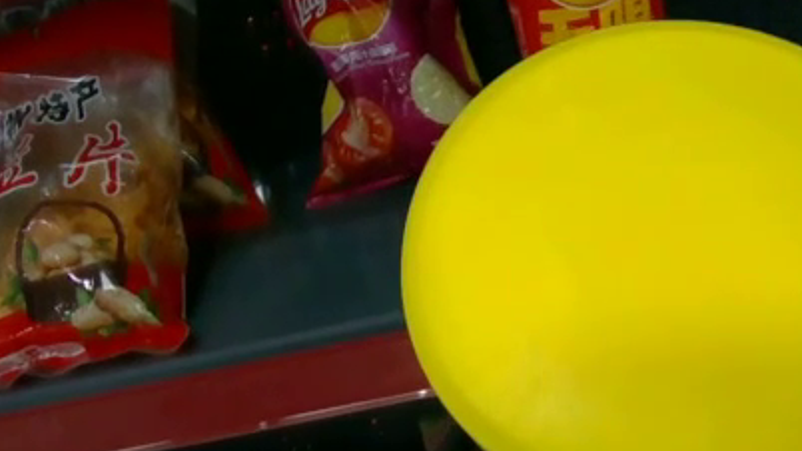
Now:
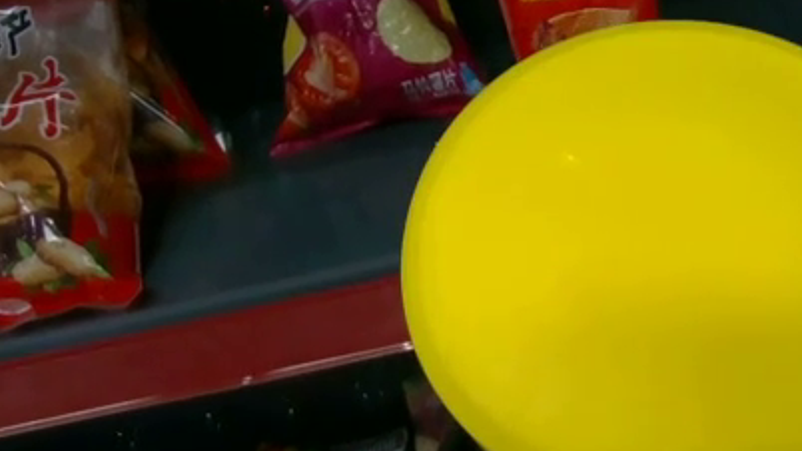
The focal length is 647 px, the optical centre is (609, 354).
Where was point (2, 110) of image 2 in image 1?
[70, 170]
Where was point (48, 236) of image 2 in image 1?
[105, 285]
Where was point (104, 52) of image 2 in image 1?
[159, 114]
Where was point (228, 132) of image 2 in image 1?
[267, 185]
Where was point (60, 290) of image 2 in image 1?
[113, 335]
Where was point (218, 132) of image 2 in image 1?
[258, 185]
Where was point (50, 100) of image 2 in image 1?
[112, 160]
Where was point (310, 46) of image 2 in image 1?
[347, 109]
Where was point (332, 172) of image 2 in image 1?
[364, 225]
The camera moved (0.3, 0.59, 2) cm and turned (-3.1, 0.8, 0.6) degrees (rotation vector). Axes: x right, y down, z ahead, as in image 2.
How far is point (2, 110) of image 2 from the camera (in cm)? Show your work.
Match in image 1: (70, 170)
Lens distortion: too large to triangulate
Depth ≈ 35.8 cm
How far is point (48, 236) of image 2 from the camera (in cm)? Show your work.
Match in image 1: (105, 285)
Lens distortion: too large to triangulate
Depth ≈ 33.6 cm
